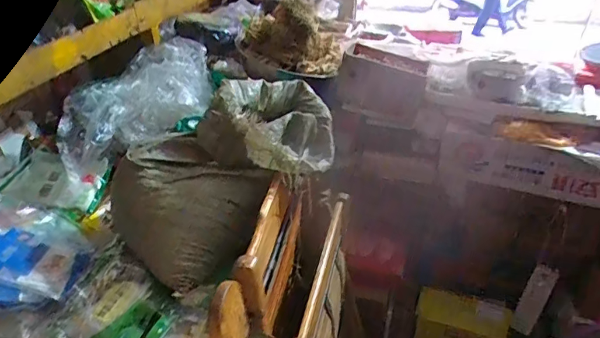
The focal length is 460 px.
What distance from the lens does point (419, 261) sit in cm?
137.3

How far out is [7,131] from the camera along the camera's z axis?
1.133m

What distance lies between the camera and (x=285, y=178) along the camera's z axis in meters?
0.829

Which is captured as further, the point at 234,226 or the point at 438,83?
the point at 438,83

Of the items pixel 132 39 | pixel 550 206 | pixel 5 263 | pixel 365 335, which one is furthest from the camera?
pixel 365 335

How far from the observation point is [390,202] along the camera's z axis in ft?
4.390

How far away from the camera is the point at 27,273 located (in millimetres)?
775

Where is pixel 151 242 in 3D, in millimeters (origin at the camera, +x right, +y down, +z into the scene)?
(-249, 124, 771)

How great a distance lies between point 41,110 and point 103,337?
839mm

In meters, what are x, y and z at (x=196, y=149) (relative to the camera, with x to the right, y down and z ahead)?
(-0.193, -0.037, 0.861)

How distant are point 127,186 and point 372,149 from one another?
2.323 feet

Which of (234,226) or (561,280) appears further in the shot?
(561,280)

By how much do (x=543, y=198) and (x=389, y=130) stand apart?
410mm

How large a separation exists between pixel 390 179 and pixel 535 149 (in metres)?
0.384

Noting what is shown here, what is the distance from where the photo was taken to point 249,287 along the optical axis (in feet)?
2.173

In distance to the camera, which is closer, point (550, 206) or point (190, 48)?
point (550, 206)

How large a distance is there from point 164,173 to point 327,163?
0.312 metres

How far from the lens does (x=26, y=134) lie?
1.166 meters

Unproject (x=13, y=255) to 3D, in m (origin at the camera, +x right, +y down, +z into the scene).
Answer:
(-0.498, 0.150, 0.797)

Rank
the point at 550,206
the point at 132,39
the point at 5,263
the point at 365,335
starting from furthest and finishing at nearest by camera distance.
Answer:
1. the point at 365,335
2. the point at 132,39
3. the point at 550,206
4. the point at 5,263

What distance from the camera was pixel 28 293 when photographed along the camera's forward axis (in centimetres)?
75.0

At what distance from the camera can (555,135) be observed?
1041 millimetres

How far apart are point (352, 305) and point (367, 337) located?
10.5 cm
